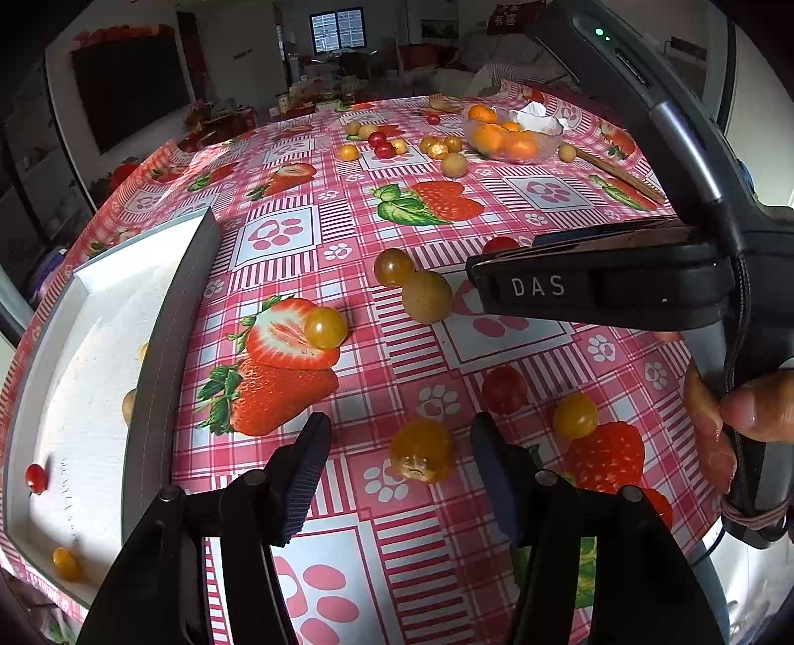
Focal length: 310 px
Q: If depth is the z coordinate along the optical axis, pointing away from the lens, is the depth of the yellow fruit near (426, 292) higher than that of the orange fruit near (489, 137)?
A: no
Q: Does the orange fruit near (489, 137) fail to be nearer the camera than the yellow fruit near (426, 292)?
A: yes
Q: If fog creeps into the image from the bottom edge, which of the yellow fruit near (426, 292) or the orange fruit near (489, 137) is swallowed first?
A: the yellow fruit
